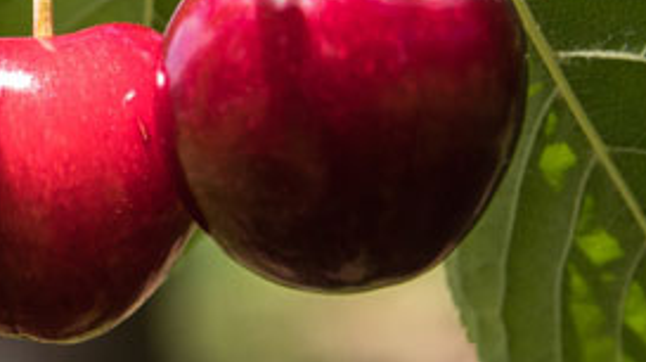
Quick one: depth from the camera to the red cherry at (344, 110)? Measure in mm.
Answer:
173
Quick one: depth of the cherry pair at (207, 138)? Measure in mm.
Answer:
175
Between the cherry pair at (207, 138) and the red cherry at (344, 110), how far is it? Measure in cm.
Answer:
1.0
